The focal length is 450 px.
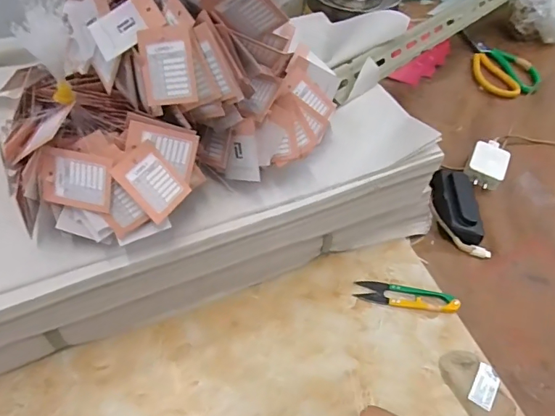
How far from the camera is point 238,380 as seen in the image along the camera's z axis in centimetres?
40.9

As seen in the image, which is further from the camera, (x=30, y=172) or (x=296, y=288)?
(x=296, y=288)

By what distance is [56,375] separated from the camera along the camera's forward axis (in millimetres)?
405

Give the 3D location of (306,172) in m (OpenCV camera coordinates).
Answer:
(0.027, -0.033, 0.414)

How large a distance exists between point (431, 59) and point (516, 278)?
396 mm

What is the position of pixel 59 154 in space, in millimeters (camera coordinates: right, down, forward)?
(-150, -37, 313)

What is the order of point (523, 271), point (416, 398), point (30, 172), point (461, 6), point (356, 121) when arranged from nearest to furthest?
point (30, 172)
point (416, 398)
point (356, 121)
point (523, 271)
point (461, 6)

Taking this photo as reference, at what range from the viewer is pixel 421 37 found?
1.863 ft

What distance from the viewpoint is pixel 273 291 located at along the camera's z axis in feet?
1.520

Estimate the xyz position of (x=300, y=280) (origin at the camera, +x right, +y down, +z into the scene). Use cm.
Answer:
(2.4, 7.5, 47.1)

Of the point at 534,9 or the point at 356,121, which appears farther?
the point at 534,9

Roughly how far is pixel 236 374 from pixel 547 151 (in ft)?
1.692

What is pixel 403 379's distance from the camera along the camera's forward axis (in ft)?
1.361

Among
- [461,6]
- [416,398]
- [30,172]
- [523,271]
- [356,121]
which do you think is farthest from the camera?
[461,6]

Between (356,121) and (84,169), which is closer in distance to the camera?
(84,169)

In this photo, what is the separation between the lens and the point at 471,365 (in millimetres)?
424

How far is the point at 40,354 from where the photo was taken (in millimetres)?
407

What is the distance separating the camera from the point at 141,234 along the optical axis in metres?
0.336

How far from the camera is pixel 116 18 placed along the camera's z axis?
12.79 inches

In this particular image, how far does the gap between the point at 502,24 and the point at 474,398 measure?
2.177 feet

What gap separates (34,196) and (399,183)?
0.309m

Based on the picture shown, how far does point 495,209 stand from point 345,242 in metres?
0.220

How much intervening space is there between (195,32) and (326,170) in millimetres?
175
